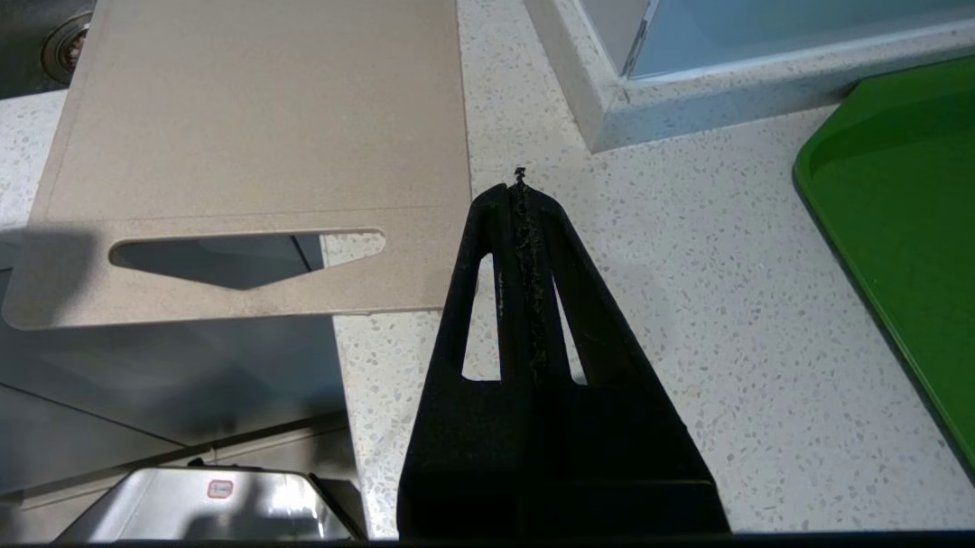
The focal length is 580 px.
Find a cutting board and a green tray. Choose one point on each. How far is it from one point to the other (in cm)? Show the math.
Cutting board: pixel (269, 78), depth ≈ 38.1 cm
Green tray: pixel (944, 242), depth ≈ 34.1 cm
Gap in the image plane ≈ 42.7 cm
Depth gap = 38.1 - 34.1 = 4.0 cm
Straight-line distance = √(gap in the image plane² + depth gap²) = √(42.7² + 4.0²) = 42.9 cm
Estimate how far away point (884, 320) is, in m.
0.31
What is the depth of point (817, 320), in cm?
31.5
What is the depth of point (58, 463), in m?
0.91
